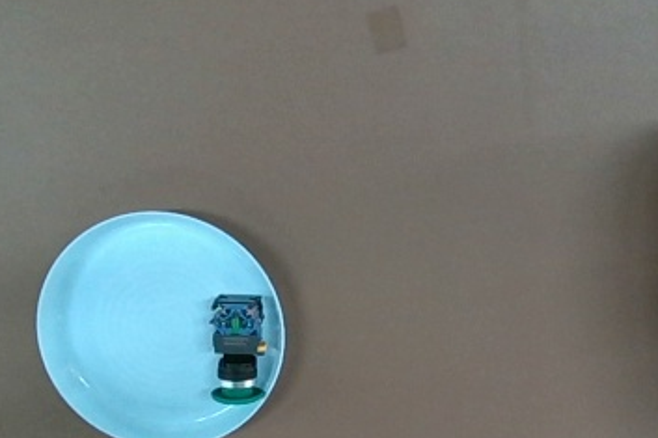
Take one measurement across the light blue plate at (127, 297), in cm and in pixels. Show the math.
Real size ≈ 18.5 cm
Edge pixels: (38, 330), (284, 330)
Size in pixels = 284 - 38 = 246 px
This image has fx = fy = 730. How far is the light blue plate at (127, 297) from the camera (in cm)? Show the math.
Depth = focal length * real size / size in pixels = 730 * 18.5 / 246 = 54.9 cm
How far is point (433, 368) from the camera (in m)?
0.56
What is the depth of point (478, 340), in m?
0.56
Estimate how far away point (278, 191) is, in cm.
53.4
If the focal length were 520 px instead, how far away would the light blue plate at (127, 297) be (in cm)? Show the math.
Depth = focal length * real size / size in pixels = 520 * 18.5 / 246 = 39.1 cm
